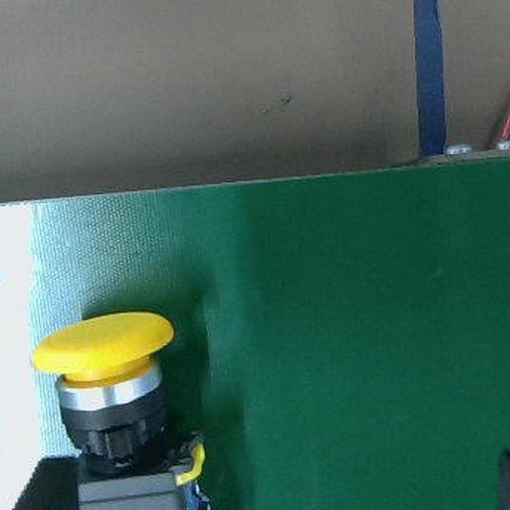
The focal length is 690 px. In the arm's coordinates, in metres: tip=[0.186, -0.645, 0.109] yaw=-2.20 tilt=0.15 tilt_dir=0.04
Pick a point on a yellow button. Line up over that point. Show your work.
Yellow button: pixel (108, 347)
Going straight down, the gripper lands at: (288, 412)
Offset right in the picture ≈ -0.049 m
Offset up in the picture ≈ 0.024 m
Picture right, in the arm's axes = (cos(yaw), sin(yaw)) = (cos(-2.20), sin(-2.20)) = (-0.589, -0.808)
Picture up, in the arm's axes = (-sin(yaw), cos(yaw)) = (0.808, -0.589)
Move = offset right × picture right + offset up × picture up = -0.049 × (-0.589, -0.808) + 0.024 × (0.808, -0.589) = (0.048, 0.025) m
New position = tip + move = (0.186, -0.645) + (0.048, 0.025) = (0.234, -0.620) m
Length of the move = √(0.048² + 0.025²) = 0.054 m
Lined up before the move (within 0.02 m)? 0.054 ≥ 0.02, so no
